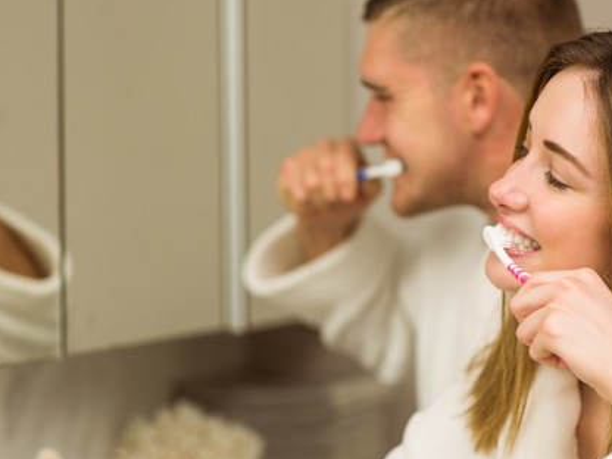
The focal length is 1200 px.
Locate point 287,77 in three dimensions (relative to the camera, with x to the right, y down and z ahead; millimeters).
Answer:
(-26, -215, 1704)

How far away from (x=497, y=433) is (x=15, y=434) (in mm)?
694

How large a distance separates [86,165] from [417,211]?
41cm

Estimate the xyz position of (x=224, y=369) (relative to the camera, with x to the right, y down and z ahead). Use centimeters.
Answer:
(-14, 25, 213)

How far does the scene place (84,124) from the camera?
146 centimetres

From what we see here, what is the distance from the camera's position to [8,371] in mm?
1559

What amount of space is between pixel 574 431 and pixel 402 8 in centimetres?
51

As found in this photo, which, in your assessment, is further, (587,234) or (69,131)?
(69,131)

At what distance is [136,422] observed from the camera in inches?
71.8

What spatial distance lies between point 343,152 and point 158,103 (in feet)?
0.90

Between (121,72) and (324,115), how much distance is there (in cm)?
30

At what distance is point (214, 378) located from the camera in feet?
6.82

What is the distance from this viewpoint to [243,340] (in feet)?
7.15

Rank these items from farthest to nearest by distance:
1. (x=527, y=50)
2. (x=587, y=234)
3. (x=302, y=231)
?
(x=302, y=231)
(x=527, y=50)
(x=587, y=234)

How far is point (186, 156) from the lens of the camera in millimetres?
1655

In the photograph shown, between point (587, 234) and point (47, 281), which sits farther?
point (47, 281)

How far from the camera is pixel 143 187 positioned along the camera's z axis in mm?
1574

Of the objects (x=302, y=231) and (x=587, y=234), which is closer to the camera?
(x=587, y=234)

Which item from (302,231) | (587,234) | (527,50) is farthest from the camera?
(302,231)

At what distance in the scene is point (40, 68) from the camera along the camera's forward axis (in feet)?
4.52

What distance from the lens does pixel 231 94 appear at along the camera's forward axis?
5.63 ft

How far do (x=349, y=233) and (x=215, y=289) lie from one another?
26 centimetres

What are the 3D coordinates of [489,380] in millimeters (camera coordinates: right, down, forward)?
(182, 150, 1210)
